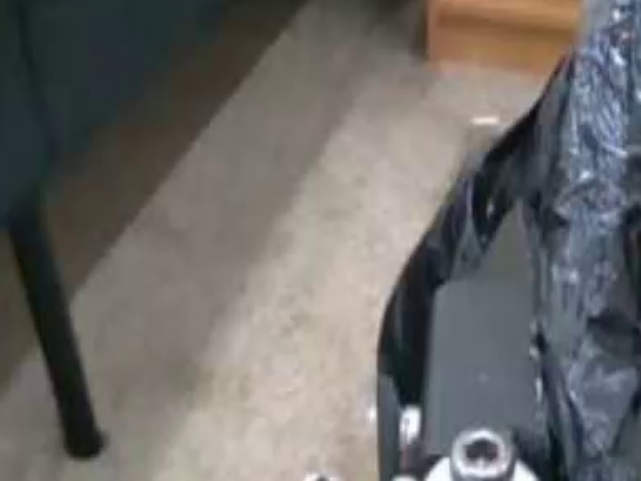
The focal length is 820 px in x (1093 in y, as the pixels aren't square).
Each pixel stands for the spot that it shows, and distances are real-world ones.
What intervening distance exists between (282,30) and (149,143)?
0.947 ft

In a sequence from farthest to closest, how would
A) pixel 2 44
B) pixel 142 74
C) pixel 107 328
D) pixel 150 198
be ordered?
pixel 150 198 → pixel 107 328 → pixel 142 74 → pixel 2 44

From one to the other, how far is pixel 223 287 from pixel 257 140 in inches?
9.16

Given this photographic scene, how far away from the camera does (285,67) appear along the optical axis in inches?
45.03

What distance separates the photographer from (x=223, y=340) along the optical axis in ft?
2.489

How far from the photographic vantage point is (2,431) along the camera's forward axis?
0.705 meters

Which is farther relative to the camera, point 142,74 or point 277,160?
point 277,160

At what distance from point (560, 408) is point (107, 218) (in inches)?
33.67

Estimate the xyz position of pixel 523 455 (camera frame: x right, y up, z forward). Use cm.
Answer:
(2.4, -1.9, 9.4)

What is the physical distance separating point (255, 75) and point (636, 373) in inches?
41.80

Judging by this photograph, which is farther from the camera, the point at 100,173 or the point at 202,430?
the point at 100,173

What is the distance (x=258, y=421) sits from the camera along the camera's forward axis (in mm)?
683

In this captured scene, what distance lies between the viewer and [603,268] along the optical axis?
98 millimetres

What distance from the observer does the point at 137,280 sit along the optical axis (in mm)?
834

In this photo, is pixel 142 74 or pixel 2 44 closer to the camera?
pixel 2 44

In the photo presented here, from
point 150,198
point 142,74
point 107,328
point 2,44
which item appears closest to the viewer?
point 2,44

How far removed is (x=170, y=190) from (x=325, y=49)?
324 millimetres

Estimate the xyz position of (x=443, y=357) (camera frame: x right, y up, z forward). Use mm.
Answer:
(17, -12, 108)

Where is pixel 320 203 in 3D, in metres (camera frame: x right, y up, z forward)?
(0.004, 0.029, 0.901)

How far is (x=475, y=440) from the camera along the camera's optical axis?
9.2 centimetres

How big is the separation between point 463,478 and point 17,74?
495 millimetres

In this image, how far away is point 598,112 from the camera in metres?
0.106

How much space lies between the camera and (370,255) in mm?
829
